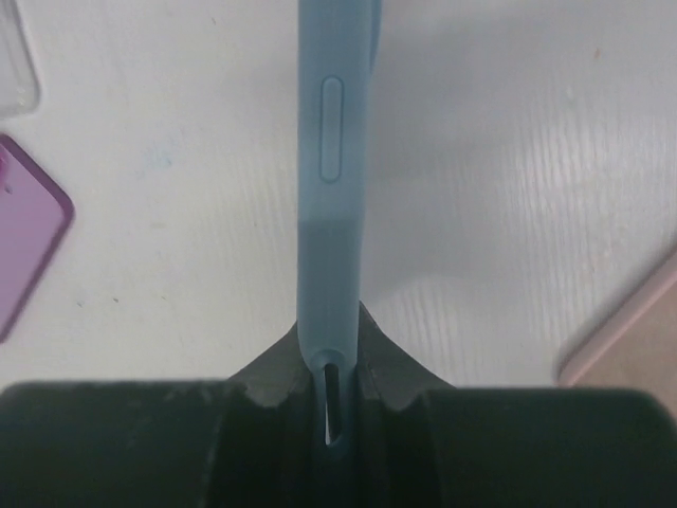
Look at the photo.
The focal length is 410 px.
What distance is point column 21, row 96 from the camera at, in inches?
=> 9.3
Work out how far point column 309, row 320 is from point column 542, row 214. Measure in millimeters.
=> 130
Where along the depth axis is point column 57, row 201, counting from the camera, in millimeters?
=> 244
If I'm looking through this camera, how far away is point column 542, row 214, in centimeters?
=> 17.0
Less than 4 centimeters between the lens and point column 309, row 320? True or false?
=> false
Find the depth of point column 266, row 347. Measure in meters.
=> 0.227
